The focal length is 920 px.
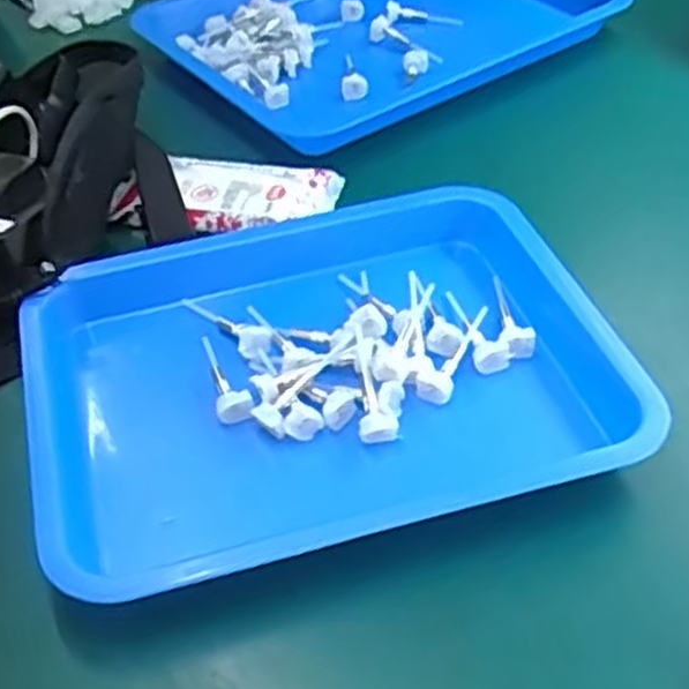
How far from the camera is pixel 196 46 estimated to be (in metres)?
0.726

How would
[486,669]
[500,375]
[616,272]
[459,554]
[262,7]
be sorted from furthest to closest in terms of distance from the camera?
1. [262,7]
2. [616,272]
3. [500,375]
4. [459,554]
5. [486,669]

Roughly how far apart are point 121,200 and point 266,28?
0.220 m

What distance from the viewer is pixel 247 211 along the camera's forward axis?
1.890ft

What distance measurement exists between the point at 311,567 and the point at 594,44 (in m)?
0.536

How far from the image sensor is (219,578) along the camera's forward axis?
0.377m

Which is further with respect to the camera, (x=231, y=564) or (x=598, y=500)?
(x=598, y=500)

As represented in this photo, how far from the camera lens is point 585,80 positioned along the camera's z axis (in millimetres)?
715

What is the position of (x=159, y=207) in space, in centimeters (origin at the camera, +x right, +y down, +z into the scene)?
(-11.9, -8.8, 59.3)

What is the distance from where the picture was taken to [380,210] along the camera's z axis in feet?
1.783

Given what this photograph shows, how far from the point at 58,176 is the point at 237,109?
163 mm

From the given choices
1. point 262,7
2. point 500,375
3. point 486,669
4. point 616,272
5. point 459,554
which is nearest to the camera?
point 486,669

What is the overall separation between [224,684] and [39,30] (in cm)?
63.5

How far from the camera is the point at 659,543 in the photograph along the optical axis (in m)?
0.402

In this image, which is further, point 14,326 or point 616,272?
point 616,272

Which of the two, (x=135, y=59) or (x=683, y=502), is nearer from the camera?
(x=683, y=502)

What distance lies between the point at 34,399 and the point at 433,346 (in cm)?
20.9

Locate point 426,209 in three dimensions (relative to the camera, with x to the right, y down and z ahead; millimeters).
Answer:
(48, -79, 543)

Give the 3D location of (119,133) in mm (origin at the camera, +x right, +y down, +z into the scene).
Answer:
(-143, -133, 584)

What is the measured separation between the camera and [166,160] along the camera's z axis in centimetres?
60.5

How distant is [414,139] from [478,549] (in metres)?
0.356

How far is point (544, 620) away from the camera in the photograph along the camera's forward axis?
1.238ft

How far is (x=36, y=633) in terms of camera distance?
0.387 meters
